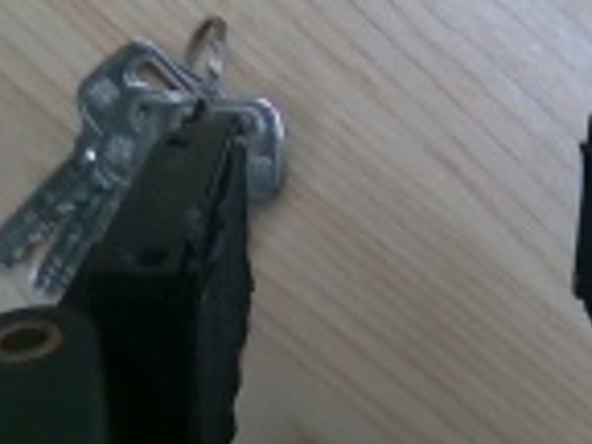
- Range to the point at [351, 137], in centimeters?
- Around 16.8 cm.
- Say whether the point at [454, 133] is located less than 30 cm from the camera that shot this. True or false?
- True.
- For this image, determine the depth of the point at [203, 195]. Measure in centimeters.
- Around 8.5 cm.
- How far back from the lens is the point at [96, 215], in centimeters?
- Around 17.1 cm.
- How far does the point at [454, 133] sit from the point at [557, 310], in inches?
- Around 1.5 in.
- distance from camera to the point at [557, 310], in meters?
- Around 0.162 m.
